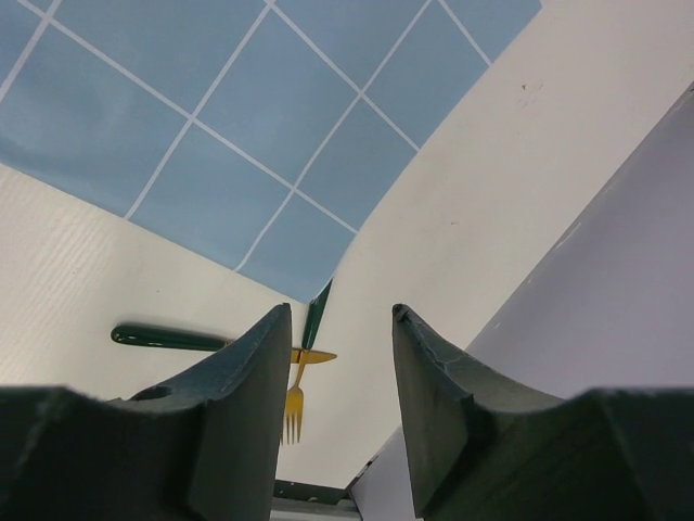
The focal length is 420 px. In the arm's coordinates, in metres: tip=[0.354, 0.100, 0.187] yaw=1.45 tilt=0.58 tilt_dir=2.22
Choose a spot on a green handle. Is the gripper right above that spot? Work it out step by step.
Green handle: pixel (143, 335)
Going straight down, the gripper lands at: (234, 175)
Offset right in the picture ≈ -0.079 m
Offset up in the picture ≈ -0.109 m
Picture right, in the arm's axes = (cos(yaw), sin(yaw)) = (cos(1.45), sin(1.45)) = (0.121, 0.993)
Picture up, in the arm's axes = (-sin(yaw), cos(yaw)) = (-0.993, 0.121)
Move = offset right * picture right + offset up * picture up = -0.079 * (0.121, 0.993) + (-0.109) * (-0.993, 0.121) = (0.099, -0.092) m
Goal = tip + move = (0.354, 0.100) + (0.099, -0.092) = (0.453, 0.008) m
Distance to move = sqrt(0.099^2 + (-0.092)^2) = 0.135 m
Lined up (within 0.02 m)? 0.135 >= 0.02, so no
